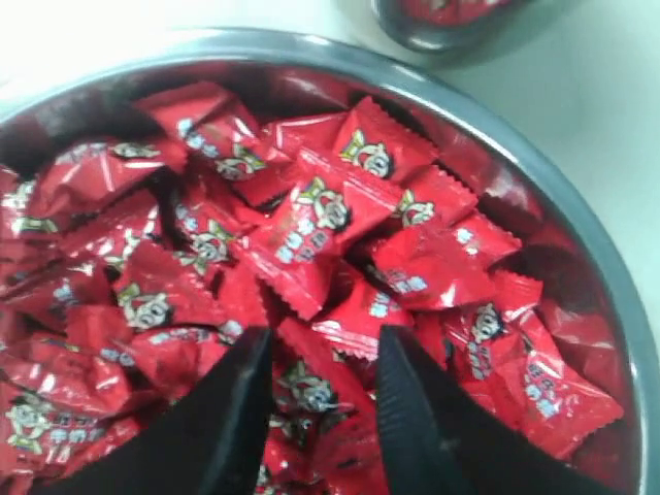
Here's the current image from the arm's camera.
What's the front-to-back distance from pixel (374, 476) to pixel (622, 17), relative to the camera? Use centimetres. Leave out the unit. 2.3
Camera distance of pixel (266, 237)? Use centimetres. Leave out the unit. 13.8
Estimate how far from the lens pixel (464, 209) is. Use centimetres. Leave out the unit. 15.5
i need the depth for pixel (35, 42)
Use centimetres. Leave out the unit. 15.9
Work out how far pixel (370, 281) is from the camera's viewpoint. Use centimetres. Leave out the unit. 15.5
